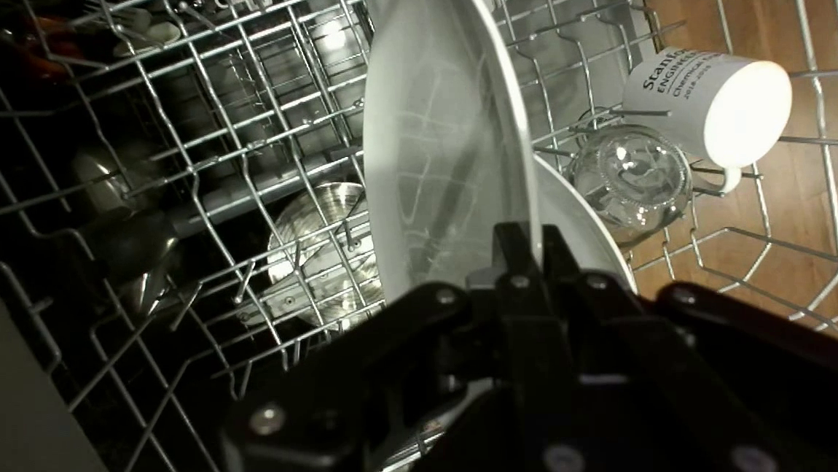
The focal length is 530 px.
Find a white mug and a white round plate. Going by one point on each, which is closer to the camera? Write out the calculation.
White mug: pixel (708, 97), depth ≈ 38.6 cm
White round plate: pixel (449, 164), depth ≈ 23.0 cm
Compare the depths: 23.0 < 38.6
Closer: white round plate
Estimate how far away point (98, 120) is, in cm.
41.0
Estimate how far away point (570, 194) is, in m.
0.311
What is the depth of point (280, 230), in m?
0.457
